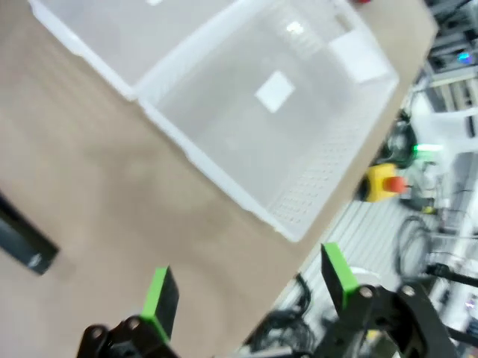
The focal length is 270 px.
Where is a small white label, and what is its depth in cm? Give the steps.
Pixel: (278, 89)
Endpoints: (266, 82), (285, 101)
Span in pixels = sqrt((285 - 266)**2 + (101 - 82)**2) = 27 px
True span ~ 3.6 cm
Depth = focal length * true span / span in pixels = 270 * 3.6 / 27 = 36.0 cm
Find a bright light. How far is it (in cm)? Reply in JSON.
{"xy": [294, 27], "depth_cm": 34.7}
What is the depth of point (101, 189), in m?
0.265
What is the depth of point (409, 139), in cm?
62.1
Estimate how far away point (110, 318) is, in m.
0.268
